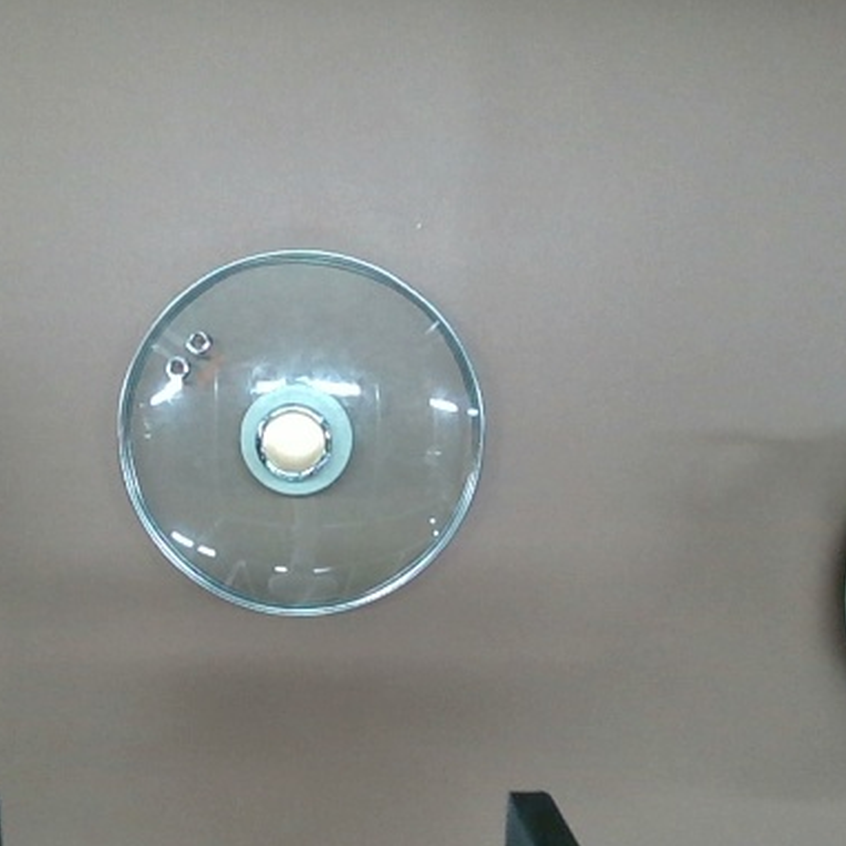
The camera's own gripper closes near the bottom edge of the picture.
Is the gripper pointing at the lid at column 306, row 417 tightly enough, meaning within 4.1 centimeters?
no

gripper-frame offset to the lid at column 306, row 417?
0.7 centimeters right, 7.3 centimeters up, 36.0 centimeters forward

